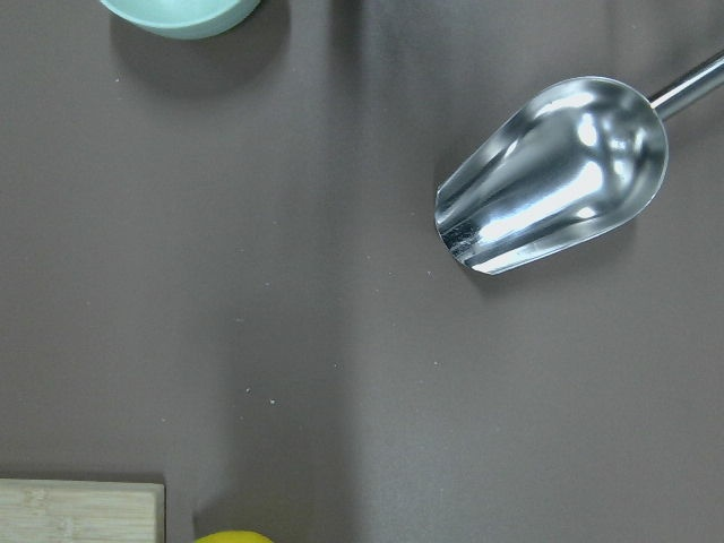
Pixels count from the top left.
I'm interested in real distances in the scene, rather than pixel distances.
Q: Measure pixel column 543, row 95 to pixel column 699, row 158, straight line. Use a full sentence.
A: Pixel column 543, row 95 and pixel column 699, row 158 sit about 0.123 meters from each other.
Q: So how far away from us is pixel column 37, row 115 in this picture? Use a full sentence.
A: From the lens, pixel column 37, row 115 is about 0.389 meters away.
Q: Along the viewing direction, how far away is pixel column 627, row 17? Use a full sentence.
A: The image puts pixel column 627, row 17 at a depth of 0.367 meters.
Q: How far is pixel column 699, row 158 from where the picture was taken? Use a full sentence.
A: The camera depth at pixel column 699, row 158 is 0.360 meters.
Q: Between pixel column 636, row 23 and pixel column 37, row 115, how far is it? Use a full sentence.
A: A string stretched from pixel column 37, row 115 to pixel column 636, row 23 would measure 0.439 meters.
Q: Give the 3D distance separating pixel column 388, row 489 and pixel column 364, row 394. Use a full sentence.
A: A string stretched from pixel column 388, row 489 to pixel column 364, row 394 would measure 0.067 meters.
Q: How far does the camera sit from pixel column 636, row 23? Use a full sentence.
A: The estimated depth of pixel column 636, row 23 from the camera is 0.366 meters.
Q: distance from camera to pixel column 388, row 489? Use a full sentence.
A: In camera coordinates, pixel column 388, row 489 has a depth of 0.362 meters.
